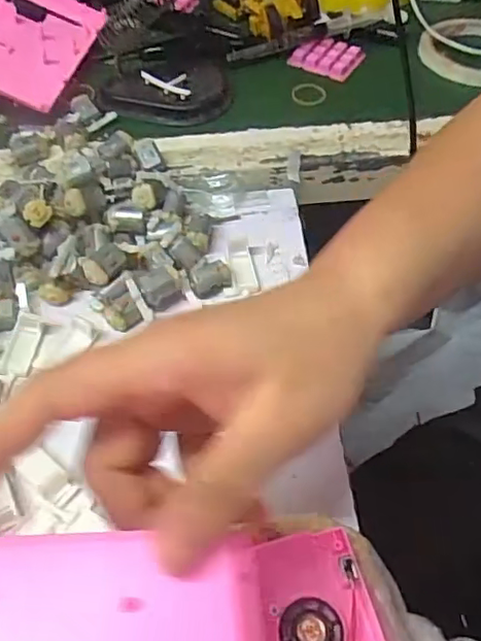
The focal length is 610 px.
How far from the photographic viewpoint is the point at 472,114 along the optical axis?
0.35 meters

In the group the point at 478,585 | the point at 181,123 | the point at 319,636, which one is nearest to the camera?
the point at 319,636

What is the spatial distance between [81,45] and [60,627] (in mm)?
521

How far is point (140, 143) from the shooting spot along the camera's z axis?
18.56 inches

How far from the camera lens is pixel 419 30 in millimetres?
590

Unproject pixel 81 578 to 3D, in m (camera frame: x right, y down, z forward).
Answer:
(-0.049, 0.079, 0.186)

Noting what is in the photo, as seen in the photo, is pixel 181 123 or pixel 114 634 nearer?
pixel 114 634

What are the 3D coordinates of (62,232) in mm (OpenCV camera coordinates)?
(-126, -62, 429)

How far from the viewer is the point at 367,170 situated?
493mm

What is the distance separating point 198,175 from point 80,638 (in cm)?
36.6

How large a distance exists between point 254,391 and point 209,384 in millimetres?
15

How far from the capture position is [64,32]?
22.68 inches

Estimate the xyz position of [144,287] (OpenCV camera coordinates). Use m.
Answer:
(-0.064, -0.022, 0.403)

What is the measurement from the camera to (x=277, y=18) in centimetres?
56.9

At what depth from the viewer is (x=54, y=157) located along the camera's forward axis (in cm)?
48.9

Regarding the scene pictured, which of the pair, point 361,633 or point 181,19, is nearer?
point 361,633

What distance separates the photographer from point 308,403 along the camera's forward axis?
20.3cm

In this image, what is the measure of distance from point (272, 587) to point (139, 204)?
284mm

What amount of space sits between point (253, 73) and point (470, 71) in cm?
19.5

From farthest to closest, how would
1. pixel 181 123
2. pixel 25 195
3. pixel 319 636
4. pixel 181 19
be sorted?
pixel 181 19 > pixel 181 123 > pixel 25 195 > pixel 319 636

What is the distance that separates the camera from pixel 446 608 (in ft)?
1.24

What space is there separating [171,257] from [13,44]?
0.29 m

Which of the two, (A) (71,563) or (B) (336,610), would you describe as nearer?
(A) (71,563)
